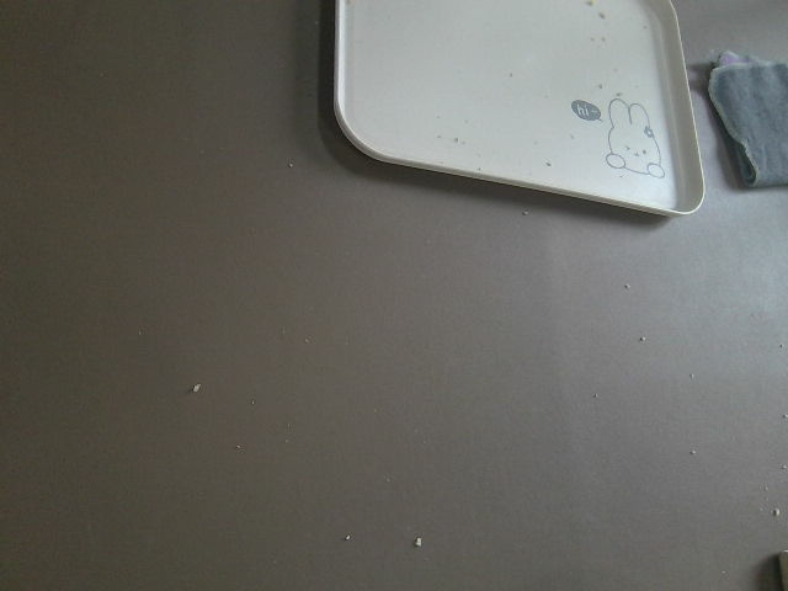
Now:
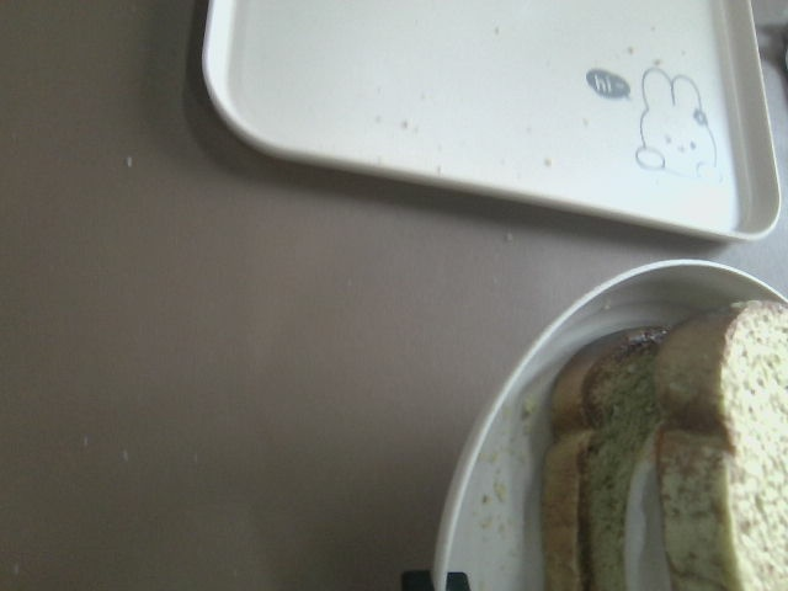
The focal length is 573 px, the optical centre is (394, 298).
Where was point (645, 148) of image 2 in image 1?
[612, 154]
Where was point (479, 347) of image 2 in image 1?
[511, 285]
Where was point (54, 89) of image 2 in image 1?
[244, 118]
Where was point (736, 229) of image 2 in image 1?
[675, 208]
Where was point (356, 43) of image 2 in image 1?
[422, 85]
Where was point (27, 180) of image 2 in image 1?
[236, 176]
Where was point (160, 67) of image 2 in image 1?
[304, 103]
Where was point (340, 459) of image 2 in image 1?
[431, 353]
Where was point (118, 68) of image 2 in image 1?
[280, 104]
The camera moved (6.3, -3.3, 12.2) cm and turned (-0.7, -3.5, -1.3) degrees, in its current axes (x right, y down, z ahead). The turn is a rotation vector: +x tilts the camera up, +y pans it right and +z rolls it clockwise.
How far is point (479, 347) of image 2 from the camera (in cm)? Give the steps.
In image 1: (511, 285)
Lens distortion: small
Without the rotation = (511, 285) rotated by (0.7, 3.5, 1.3) degrees = (548, 281)
Disparity in x = 548 - 479 = 69 px
Pixels from centre = 548 - 394 = 154 px
Depth = (focal length · move right - pixels from centre · move ahead) / disparity = (573 · 6.3 - 154 · 12.2) / 69 = (3609.9 - 1878.8) / 69 = 1731.1 / 69 = 25.1 cm
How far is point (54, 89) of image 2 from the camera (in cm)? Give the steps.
In image 1: (244, 118)
Lens distortion: small
Without the rotation = (244, 118) rotated by (0.7, 3.5, 1.3) degrees = (284, 110)
Disparity in x = 284 - 54 = 230 px
Pixels from centre = 284 - 394 = -110 px
Depth = (focal length · move right - pixels from centre · move ahead) / disparity = (573 · 6.3 - (-110) · 12.2) / 230 = (3609.9 - (-1342)) / 230 = 4951.9 / 230 = 21.5 cm
